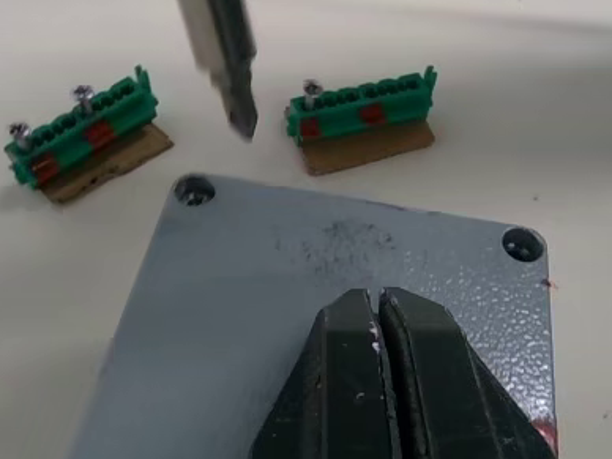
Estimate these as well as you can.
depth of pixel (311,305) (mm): 104
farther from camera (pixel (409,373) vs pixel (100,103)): pixel (100,103)
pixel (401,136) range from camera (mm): 199
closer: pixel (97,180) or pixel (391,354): pixel (391,354)
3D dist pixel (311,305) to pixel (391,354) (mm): 21
